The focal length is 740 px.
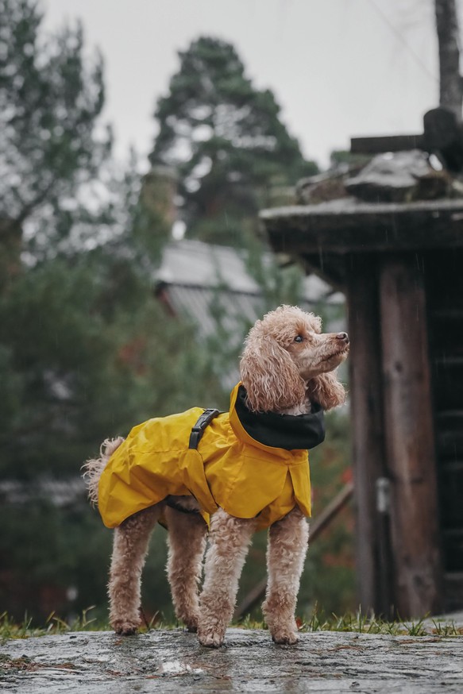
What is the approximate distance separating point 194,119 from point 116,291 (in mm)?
18264

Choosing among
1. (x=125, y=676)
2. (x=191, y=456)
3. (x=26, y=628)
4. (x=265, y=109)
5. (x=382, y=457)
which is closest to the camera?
(x=125, y=676)

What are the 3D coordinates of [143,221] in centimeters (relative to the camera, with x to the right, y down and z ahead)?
(-140, -200, 1174)

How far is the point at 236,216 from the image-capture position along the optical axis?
1024 inches

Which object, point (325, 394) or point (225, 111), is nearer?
point (325, 394)

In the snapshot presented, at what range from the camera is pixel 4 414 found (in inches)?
364

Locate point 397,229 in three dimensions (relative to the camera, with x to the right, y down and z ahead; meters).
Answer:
(1.16, -0.82, 5.16)

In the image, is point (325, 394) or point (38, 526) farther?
point (38, 526)

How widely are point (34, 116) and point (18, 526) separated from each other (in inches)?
240

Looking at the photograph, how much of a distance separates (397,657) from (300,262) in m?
3.37

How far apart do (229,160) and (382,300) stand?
72.5 ft

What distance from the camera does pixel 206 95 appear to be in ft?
94.7

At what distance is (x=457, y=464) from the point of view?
5.68 m

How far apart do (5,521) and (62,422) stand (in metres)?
1.64

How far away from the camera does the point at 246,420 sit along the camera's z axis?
10.8 ft

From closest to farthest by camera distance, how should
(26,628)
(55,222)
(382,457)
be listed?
(26,628)
(382,457)
(55,222)

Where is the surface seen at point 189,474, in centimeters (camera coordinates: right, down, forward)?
(-19, 59, 342)

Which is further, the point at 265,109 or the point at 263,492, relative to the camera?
the point at 265,109

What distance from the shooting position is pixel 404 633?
3605 mm

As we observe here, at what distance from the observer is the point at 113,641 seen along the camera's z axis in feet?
11.5

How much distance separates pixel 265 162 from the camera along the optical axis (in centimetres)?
2705

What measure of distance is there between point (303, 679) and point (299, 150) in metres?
27.0

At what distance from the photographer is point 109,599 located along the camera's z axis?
12.2 feet
